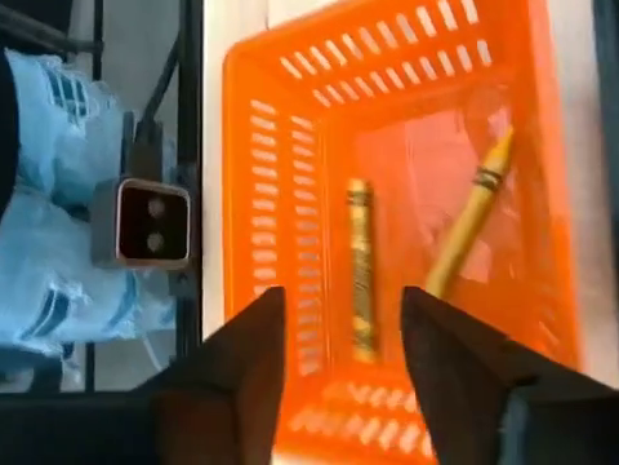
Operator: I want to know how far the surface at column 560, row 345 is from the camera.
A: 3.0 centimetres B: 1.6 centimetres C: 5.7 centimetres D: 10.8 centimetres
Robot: D
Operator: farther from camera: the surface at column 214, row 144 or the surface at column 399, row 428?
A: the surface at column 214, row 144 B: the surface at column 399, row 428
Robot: A
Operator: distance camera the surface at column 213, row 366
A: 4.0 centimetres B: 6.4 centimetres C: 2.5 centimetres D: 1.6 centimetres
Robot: B
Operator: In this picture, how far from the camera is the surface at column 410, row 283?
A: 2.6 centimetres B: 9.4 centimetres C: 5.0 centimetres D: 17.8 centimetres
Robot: D
